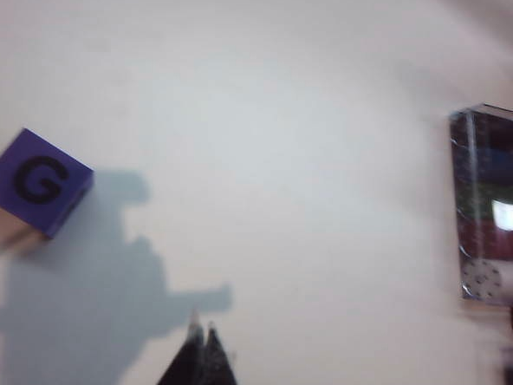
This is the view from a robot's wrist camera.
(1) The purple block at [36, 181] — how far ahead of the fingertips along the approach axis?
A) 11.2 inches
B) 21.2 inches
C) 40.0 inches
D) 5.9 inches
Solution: D)
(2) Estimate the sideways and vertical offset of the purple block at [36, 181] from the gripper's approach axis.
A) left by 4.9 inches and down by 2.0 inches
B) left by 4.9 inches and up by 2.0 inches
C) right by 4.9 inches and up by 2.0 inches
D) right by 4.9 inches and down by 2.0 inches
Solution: A)
